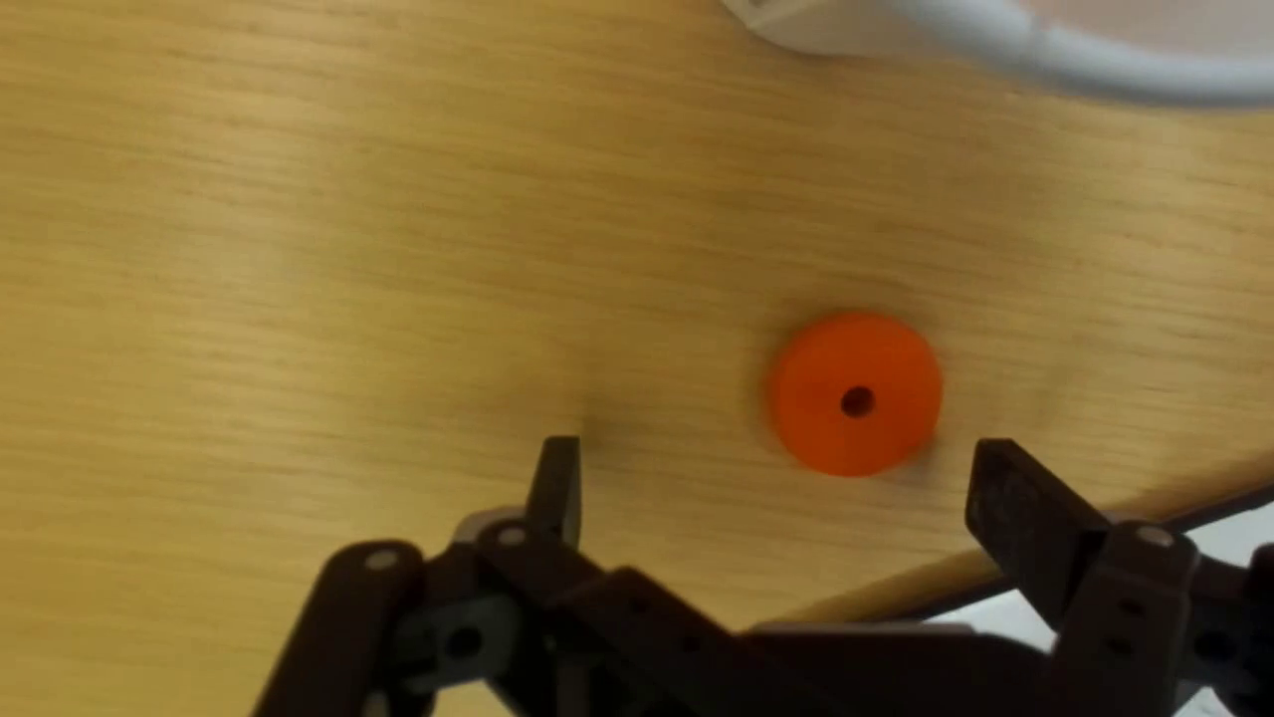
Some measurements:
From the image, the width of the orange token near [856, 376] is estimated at 0.036 m.
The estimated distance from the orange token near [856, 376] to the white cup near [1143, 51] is 0.108 m.
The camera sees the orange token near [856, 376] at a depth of 0.152 m.
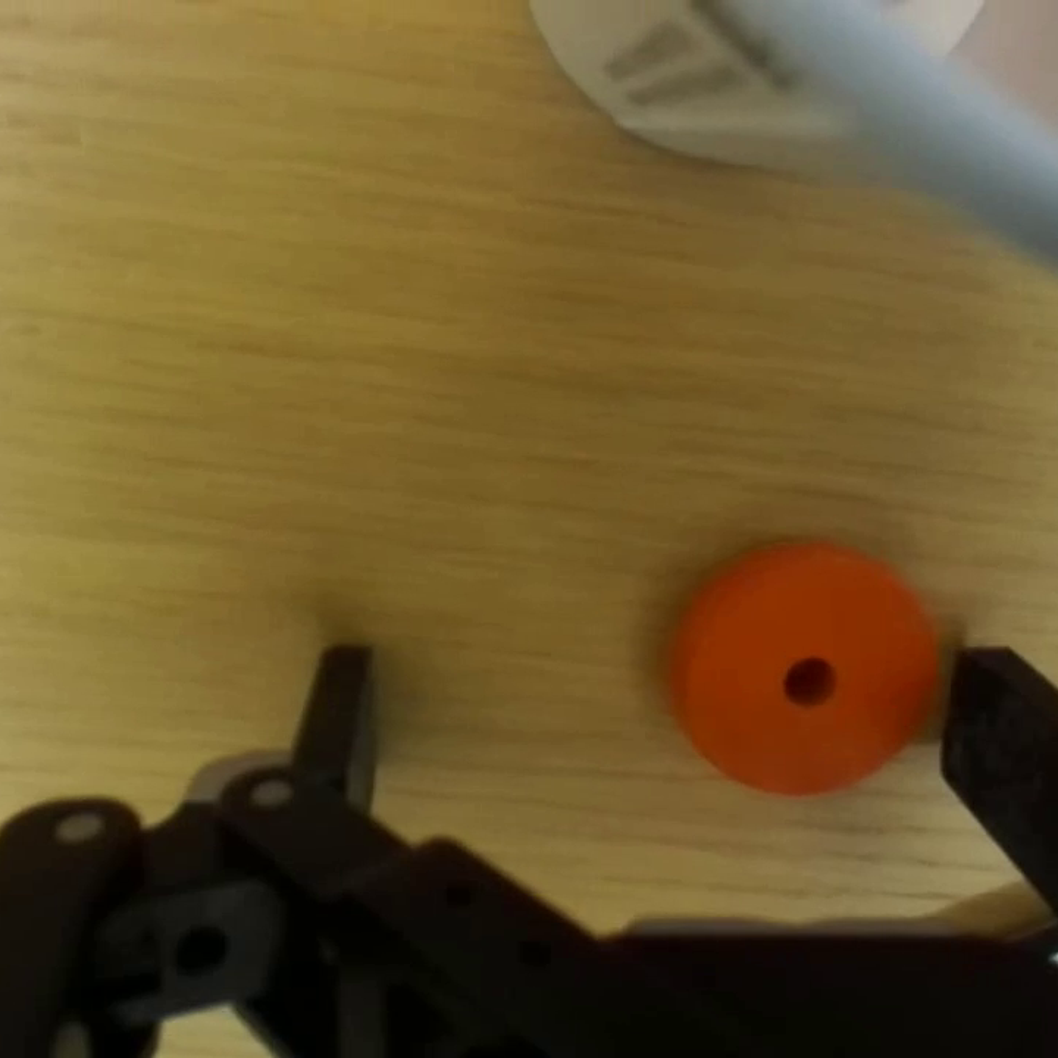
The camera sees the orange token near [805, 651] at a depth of 0.146 m.
